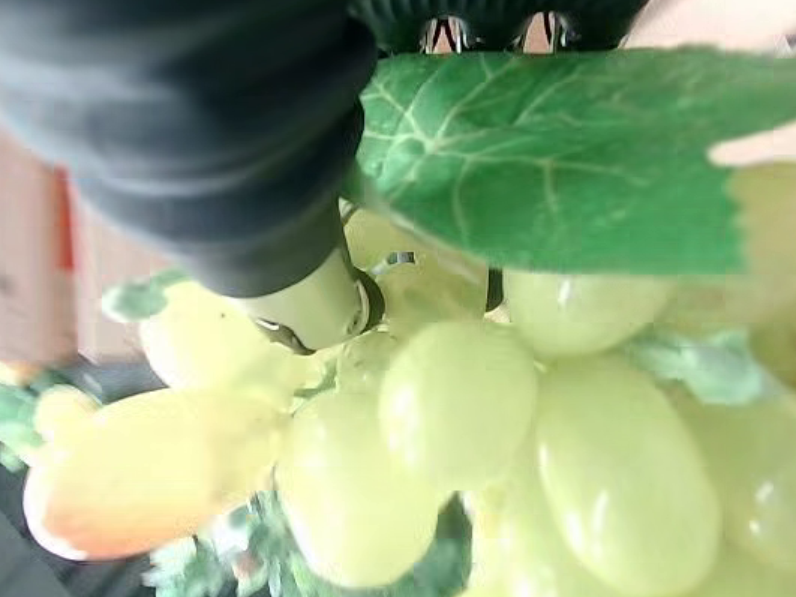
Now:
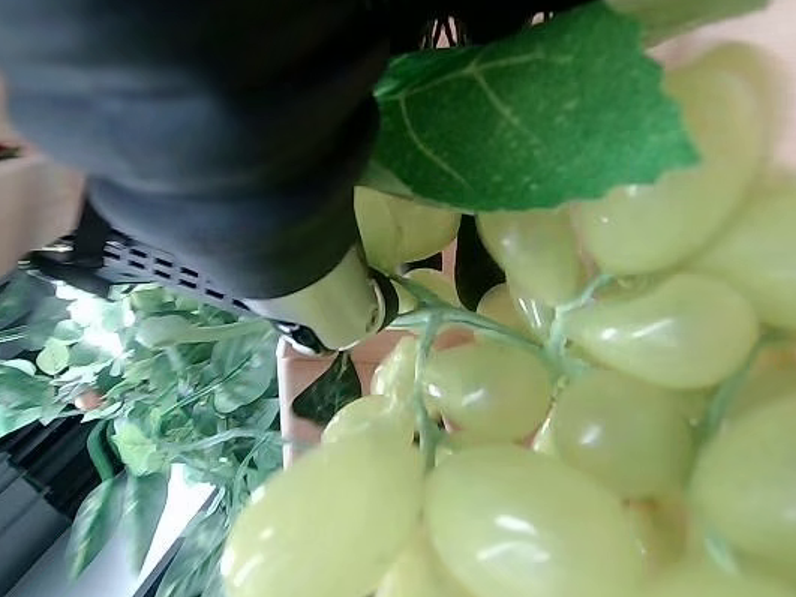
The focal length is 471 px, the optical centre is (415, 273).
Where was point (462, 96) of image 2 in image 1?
moved
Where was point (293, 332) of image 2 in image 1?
on the gripper
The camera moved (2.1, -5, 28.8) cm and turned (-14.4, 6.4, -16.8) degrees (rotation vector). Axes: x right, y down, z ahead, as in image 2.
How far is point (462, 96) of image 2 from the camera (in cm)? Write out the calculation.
In image 1: it moved, so can't triangulate
Estimated depth ≈ 7.4 cm
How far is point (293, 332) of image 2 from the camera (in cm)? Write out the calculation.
In image 1: it moves with the camera, so can't triangulate
Estimated depth ≈ 10.5 cm
